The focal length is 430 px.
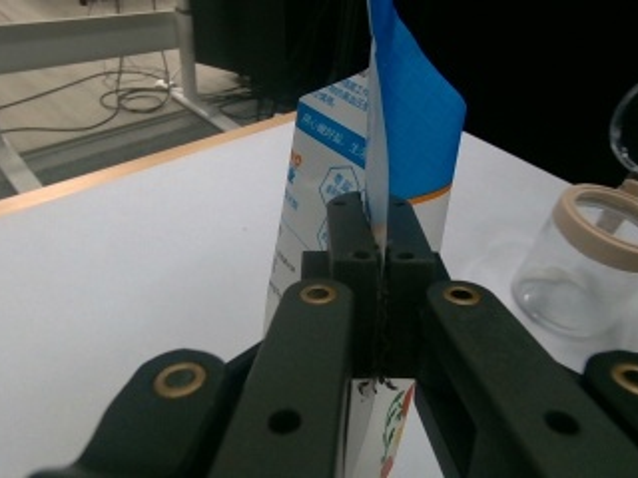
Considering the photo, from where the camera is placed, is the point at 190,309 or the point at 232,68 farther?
the point at 232,68

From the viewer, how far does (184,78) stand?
1867 mm

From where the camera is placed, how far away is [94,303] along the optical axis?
30.0cm

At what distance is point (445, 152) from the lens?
5.21 inches

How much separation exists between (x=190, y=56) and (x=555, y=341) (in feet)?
6.049

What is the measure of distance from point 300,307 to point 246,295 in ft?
0.827

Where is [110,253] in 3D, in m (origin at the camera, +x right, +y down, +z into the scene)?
(-0.159, 0.011, 0.336)

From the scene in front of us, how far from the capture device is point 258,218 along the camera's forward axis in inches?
15.34

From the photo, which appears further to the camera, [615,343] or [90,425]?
[615,343]

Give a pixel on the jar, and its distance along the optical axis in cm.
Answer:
[601, 259], 27.3 cm

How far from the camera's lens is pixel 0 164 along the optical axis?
1.403 m

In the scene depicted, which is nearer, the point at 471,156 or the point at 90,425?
the point at 90,425

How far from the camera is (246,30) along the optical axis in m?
1.807

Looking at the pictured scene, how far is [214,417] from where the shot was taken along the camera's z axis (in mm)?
57

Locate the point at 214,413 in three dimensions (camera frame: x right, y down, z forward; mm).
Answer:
(-14, 23, 57)

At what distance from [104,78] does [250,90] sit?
664 mm

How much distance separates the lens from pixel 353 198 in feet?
0.406

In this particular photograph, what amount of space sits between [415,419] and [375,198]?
0.205m

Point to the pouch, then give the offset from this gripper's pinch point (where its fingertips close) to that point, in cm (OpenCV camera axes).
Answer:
(413, 128), offset (1.3, -3.5, 1.5)
